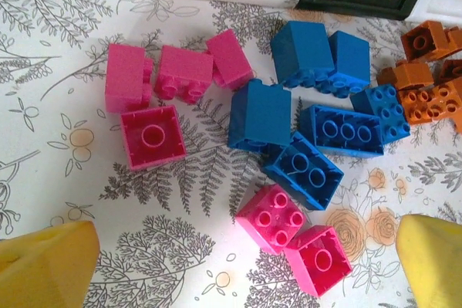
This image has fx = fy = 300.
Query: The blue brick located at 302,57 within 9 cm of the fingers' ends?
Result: no
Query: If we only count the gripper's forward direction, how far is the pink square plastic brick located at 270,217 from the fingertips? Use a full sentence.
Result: The axial distance from the jaws to the pink square plastic brick located at 270,217 is 7.0 cm.
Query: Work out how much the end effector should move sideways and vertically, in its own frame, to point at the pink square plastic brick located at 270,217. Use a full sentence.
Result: The in-plane displacement from the gripper axis to the pink square plastic brick located at 270,217 amounts to 1.6 cm to the right and 5.9 cm down.
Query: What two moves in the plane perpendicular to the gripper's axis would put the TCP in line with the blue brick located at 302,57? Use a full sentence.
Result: Aligning the claw with the blue brick located at 302,57 in the gripper's own frame takes 4.2 cm to the right and 2.0 cm up.
